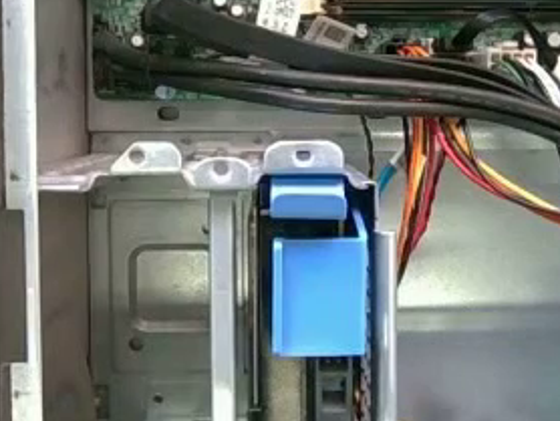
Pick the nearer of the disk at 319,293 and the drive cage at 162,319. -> disk
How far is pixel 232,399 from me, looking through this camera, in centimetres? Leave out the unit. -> 18.6
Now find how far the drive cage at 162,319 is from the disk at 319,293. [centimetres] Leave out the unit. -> 17.1
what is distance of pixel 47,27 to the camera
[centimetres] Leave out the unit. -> 25.7
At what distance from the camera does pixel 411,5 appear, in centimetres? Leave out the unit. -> 30.4
